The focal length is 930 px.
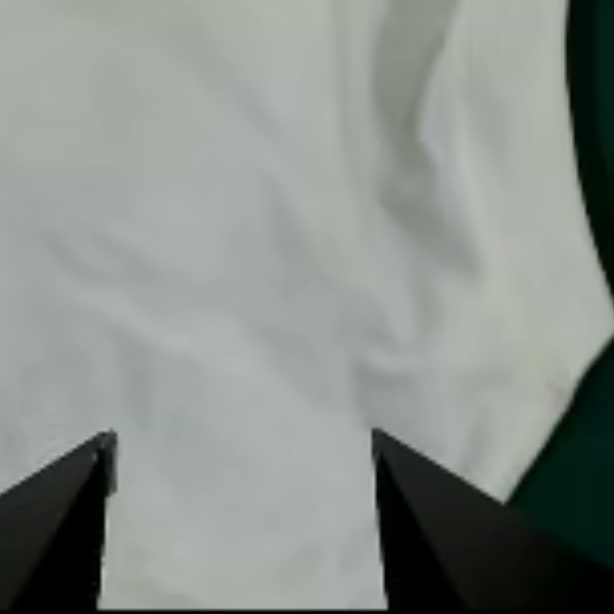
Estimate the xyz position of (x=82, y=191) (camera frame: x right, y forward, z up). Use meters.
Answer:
(-0.084, 0.342, 0.044)

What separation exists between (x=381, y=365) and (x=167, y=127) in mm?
110

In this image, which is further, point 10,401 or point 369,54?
point 10,401

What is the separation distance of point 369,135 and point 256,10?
55 millimetres

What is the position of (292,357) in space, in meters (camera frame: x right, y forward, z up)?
(-0.005, 0.327, -0.018)

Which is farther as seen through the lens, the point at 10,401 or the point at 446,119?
the point at 10,401

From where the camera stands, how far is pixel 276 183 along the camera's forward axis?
307mm

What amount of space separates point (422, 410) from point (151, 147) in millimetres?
130

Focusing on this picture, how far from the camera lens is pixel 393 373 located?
0.31m

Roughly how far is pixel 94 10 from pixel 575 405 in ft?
0.68

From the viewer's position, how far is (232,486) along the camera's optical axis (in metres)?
0.36

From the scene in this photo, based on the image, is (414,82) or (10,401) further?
(10,401)

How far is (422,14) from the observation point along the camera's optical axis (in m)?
0.28

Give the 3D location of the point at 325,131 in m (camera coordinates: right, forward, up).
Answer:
(0.005, 0.294, 0.055)

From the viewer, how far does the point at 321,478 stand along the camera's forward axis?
33.8cm

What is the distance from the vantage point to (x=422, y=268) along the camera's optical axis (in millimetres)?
291

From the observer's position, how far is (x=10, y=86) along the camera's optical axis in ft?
1.14

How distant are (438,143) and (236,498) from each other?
0.526ft

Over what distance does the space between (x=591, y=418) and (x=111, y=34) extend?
0.20m

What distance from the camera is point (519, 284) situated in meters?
0.28

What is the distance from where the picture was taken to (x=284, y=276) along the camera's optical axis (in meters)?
0.32
